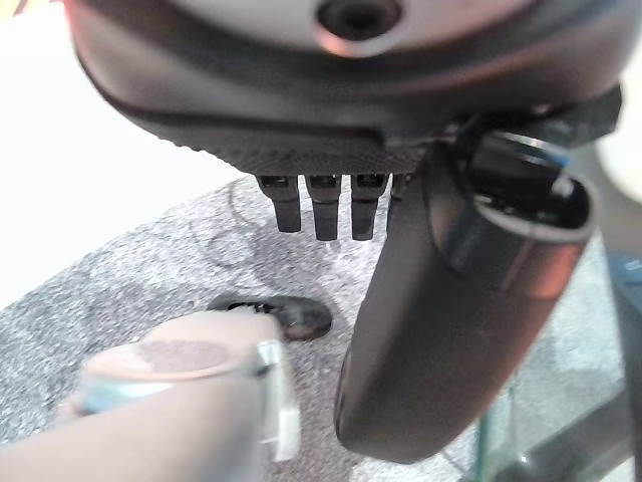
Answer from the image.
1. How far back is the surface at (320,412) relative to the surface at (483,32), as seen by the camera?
42.3 centimeters
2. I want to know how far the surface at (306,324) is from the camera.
46.2 centimeters
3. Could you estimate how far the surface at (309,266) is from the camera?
49.7 centimeters
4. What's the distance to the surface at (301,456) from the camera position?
45.6 centimeters
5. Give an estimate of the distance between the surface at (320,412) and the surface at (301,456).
6.7 centimeters
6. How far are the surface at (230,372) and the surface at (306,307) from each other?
29.7 centimeters
